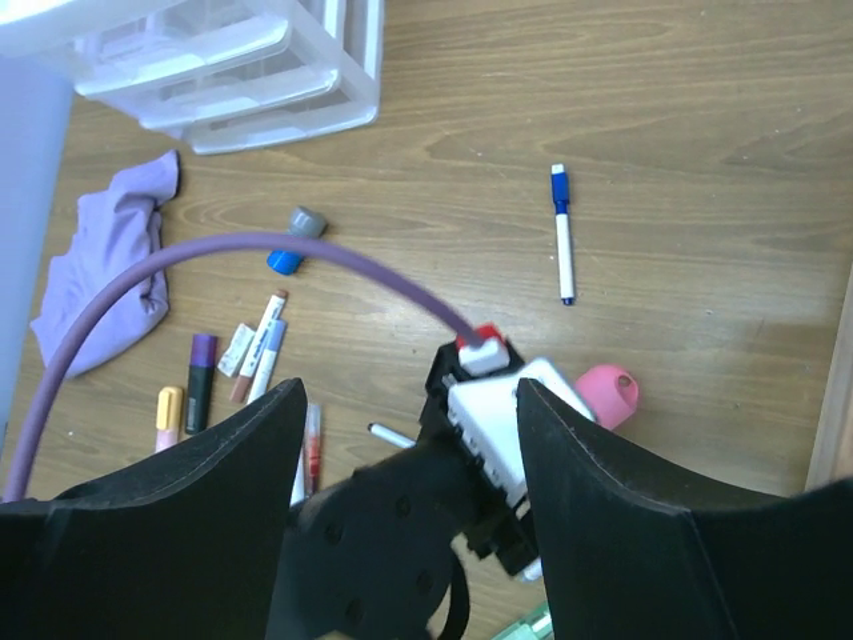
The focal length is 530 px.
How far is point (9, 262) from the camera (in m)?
0.706
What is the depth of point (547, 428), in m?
0.111
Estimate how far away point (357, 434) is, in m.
0.474
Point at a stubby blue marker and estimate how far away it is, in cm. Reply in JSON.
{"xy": [557, 170], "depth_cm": 41.4}
